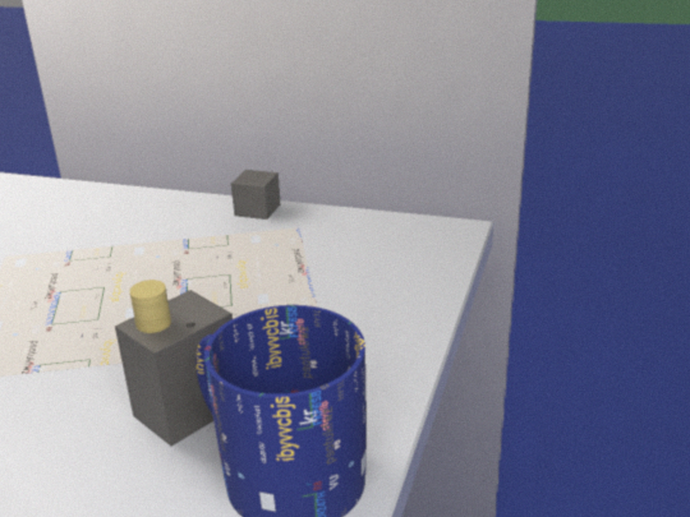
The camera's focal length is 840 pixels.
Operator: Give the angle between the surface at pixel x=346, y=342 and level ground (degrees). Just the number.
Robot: 90
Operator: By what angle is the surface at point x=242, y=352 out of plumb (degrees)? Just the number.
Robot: 0
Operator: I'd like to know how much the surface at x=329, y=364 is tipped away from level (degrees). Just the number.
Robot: 90
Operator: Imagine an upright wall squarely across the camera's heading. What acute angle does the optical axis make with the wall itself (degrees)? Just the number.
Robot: 61
